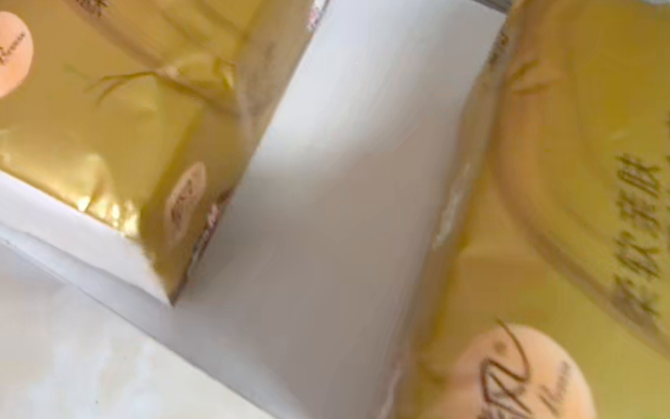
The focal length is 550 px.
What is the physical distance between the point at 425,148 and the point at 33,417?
206 millimetres

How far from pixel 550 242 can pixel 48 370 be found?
222 millimetres

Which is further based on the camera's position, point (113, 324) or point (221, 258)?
point (113, 324)

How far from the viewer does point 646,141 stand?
0.503 ft

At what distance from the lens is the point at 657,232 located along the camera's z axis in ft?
0.471

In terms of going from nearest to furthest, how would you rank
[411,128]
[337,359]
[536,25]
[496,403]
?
1. [496,403]
2. [536,25]
3. [337,359]
4. [411,128]

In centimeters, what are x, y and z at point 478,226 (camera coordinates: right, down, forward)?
(3.7, 0.4, 15.3)

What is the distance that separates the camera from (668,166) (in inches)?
5.95

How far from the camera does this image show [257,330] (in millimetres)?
203

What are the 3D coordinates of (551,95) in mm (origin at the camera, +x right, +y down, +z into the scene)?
(60, -31, 163)

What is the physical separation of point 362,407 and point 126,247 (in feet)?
0.323

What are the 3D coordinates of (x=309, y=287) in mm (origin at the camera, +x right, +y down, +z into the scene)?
(-11, 27, 212)

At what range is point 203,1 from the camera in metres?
0.162

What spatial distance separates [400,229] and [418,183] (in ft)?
0.069

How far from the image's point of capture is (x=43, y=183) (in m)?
0.138

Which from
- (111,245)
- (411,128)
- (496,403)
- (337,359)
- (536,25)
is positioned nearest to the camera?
(496,403)

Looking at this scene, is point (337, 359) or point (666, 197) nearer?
point (666, 197)

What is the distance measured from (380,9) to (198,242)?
0.139 m

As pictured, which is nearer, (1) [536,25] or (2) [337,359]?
(1) [536,25]

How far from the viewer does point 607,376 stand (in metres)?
0.130

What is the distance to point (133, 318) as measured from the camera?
7.83 inches

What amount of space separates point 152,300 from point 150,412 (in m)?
0.073

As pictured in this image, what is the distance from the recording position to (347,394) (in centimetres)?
20.0
